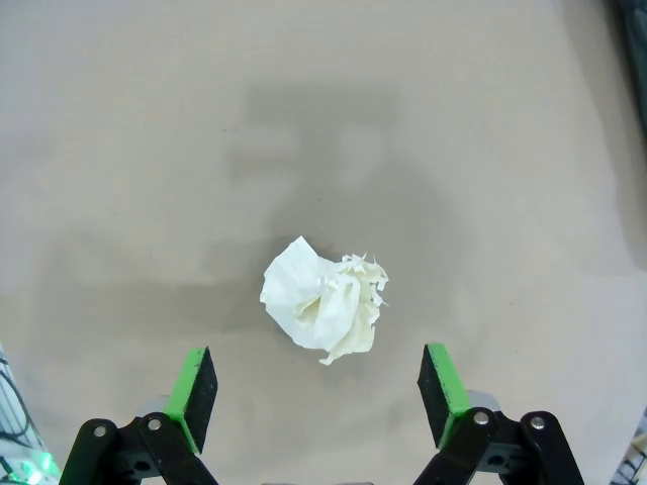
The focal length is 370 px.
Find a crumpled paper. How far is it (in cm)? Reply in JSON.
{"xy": [324, 307], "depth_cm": 15.7}
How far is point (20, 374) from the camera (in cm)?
20.3
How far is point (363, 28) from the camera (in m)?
0.168
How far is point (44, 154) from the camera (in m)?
0.171
